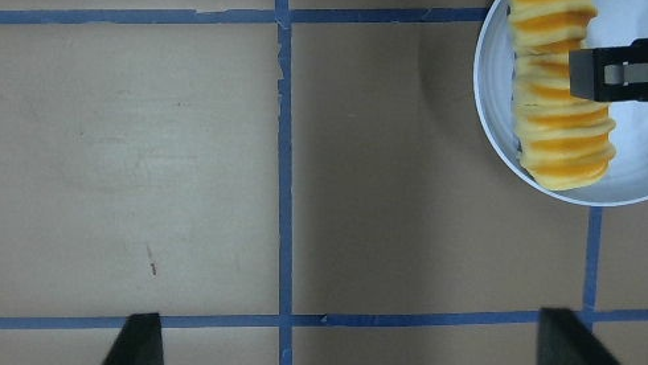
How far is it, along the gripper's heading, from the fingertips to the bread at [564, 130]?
10.2 in along the approach axis.
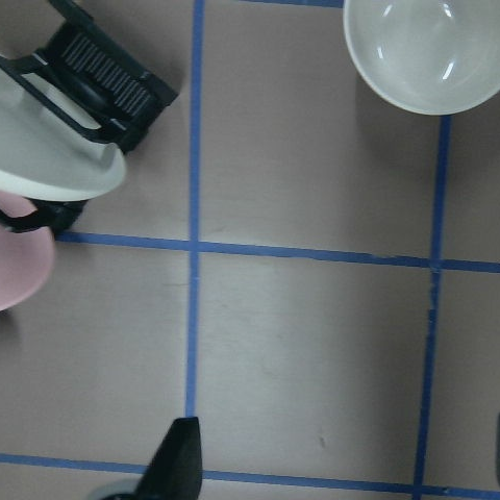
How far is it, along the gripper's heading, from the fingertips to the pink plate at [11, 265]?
10.2 in along the approach axis.
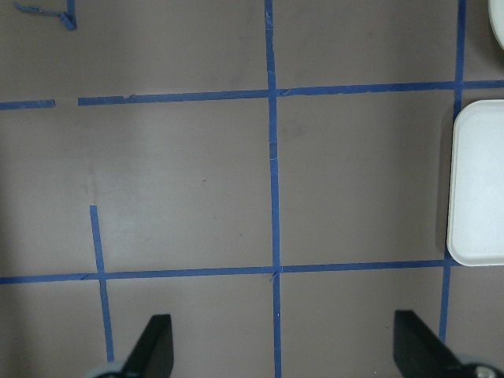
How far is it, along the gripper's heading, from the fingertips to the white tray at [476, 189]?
13.2 in along the approach axis.
